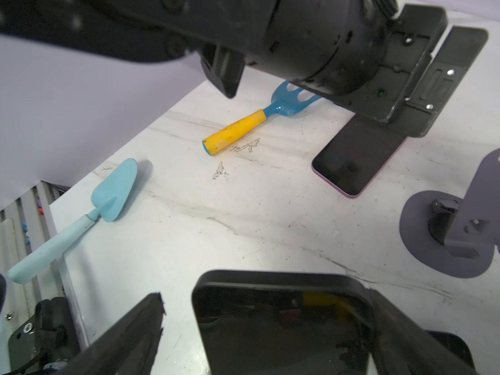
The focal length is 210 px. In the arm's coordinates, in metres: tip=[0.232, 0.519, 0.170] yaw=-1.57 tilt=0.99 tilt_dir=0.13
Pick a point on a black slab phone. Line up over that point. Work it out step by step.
Black slab phone: at (281, 331)
Where the gripper would land: (261, 303)
Offset right in the picture ≈ 0.009 m
Offset up in the picture ≈ -0.009 m
Picture right, in the arm's axes = (cos(yaw), sin(yaw)) = (cos(-1.57), sin(-1.57)) = (0.001, -1.000)
Picture up, in the arm's axes = (-sin(yaw), cos(yaw)) = (1.000, 0.001)
Move = offset right × picture right + offset up × picture up = 0.009 × (0.001, -1.000) + (-0.009) × (1.000, 0.001) = (-0.009, -0.009) m
Goal = tip + move = (0.232, 0.519) + (-0.009, -0.009) = (0.223, 0.510) m
Length of the move = √((-0.009)² + (-0.009)²) = 0.013 m
Lined up already (within 0.02 m)? 0.013 < 0.02, so yes
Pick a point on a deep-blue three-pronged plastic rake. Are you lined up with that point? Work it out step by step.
Deep-blue three-pronged plastic rake: at (239, 128)
Where the gripper would land: (261, 303)
Offset right in the picture ≈ -0.058 m
Offset up in the picture ≈ 0.215 m
Picture right, in the arm's axes = (cos(yaw), sin(yaw)) = (cos(-1.57), sin(-1.57)) = (0.001, -1.000)
Picture up, in the arm's axes = (-sin(yaw), cos(yaw)) = (1.000, 0.001)
Move = offset right × picture right + offset up × picture up = -0.058 × (0.001, -1.000) + 0.215 × (1.000, 0.001) = (0.215, 0.058) m
Goal = tip + move = (0.232, 0.519) + (0.215, 0.058) = (0.447, 0.577) m
Length of the move = √(0.215² + 0.058²) = 0.223 m
Lined up (within 0.02 m)? 0.223 ≥ 0.02, so no
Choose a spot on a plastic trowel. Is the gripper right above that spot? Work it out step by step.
Plastic trowel: at (95, 213)
Where the gripper would land: (261, 303)
Offset right in the picture ≈ -0.272 m
Offset up in the picture ≈ 0.109 m
Picture right, in the arm's axes = (cos(yaw), sin(yaw)) = (cos(-1.57), sin(-1.57)) = (0.001, -1.000)
Picture up, in the arm's axes = (-sin(yaw), cos(yaw)) = (1.000, 0.001)
Move = offset right × picture right + offset up × picture up = -0.272 × (0.001, -1.000) + 0.109 × (1.000, 0.001) = (0.109, 0.272) m
Goal = tip + move = (0.232, 0.519) + (0.109, 0.272) = (0.341, 0.791) m
Length of the move = √(0.109² + 0.272²) = 0.293 m
Lined up (within 0.02 m)? 0.293 ≥ 0.02, so no
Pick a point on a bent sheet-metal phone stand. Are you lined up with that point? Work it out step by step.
Bent sheet-metal phone stand: at (499, 208)
Where the gripper would land: (261, 303)
Offset right in the picture ≈ 0.164 m
Offset up in the picture ≈ 0.059 m
Picture right, in the arm's axes = (cos(yaw), sin(yaw)) = (cos(-1.57), sin(-1.57)) = (0.001, -1.000)
Picture up, in the arm's axes = (-sin(yaw), cos(yaw)) = (1.000, 0.001)
Move = offset right × picture right + offset up × picture up = 0.164 × (0.001, -1.000) + 0.059 × (1.000, 0.001) = (0.059, -0.164) m
Goal = tip + move = (0.232, 0.519) + (0.059, -0.164) = (0.291, 0.355) m
Length of the move = √(0.059² + (-0.164)²) = 0.174 m
Lined up (within 0.02 m)? 0.174 ≥ 0.02, so no
